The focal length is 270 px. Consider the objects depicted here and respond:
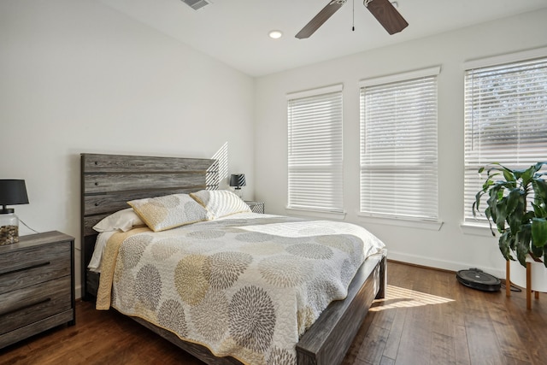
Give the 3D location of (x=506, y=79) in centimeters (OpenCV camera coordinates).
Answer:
(247, -110, 285)

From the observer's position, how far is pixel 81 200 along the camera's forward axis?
247 cm

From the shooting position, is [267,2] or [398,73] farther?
[398,73]

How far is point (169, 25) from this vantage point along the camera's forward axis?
9.82 feet

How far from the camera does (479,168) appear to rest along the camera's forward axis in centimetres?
296

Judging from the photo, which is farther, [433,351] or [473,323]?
[473,323]

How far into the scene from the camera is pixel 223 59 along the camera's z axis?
12.8ft

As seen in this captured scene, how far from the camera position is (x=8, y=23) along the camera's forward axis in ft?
6.82

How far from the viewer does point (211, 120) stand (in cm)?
386

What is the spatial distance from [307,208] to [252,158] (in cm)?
130

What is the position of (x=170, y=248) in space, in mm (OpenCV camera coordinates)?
(-716, 457, 1863)

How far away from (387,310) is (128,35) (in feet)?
12.1

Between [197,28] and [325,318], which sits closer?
[325,318]

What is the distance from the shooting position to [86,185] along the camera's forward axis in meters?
2.44

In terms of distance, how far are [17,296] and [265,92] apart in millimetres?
3906

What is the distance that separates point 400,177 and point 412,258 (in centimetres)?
104

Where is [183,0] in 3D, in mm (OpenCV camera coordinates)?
(-845, -1707, 2514)

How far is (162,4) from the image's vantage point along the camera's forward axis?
2619mm

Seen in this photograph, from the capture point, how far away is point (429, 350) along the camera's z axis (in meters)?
1.77

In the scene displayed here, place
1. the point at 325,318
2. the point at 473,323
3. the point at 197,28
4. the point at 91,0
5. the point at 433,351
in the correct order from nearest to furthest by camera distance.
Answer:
the point at 325,318 < the point at 433,351 < the point at 473,323 < the point at 91,0 < the point at 197,28

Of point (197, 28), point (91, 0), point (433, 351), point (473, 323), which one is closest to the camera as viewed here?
point (433, 351)

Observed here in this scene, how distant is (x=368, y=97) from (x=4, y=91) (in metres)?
3.73

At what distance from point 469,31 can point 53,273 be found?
4580 mm
